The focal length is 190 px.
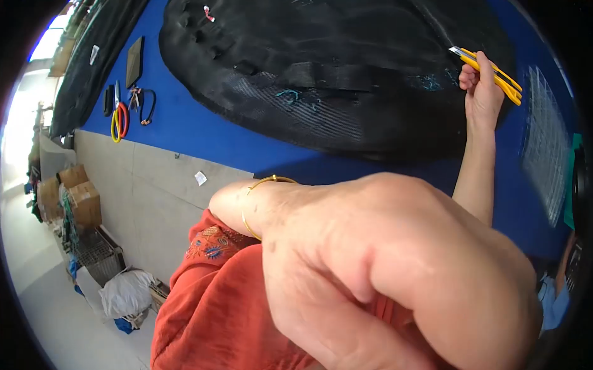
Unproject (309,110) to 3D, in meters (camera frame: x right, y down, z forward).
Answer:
(0.019, -0.113, 0.275)

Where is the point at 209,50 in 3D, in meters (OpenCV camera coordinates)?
(-0.155, -0.245, 0.258)

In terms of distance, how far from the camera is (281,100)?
0.27m

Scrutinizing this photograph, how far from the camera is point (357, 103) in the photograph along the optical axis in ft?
0.86

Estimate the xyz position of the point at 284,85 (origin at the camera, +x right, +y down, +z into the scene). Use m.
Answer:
(-0.017, -0.151, 0.263)

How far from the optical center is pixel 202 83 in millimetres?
273

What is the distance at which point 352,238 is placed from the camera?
0.07 meters

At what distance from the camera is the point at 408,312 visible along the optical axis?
0.233 ft

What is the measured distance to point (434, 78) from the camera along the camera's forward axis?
22.1 cm

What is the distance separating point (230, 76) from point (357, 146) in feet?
0.78

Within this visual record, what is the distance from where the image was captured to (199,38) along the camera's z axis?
0.837 ft

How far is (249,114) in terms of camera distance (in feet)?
0.94

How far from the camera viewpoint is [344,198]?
0.218 feet
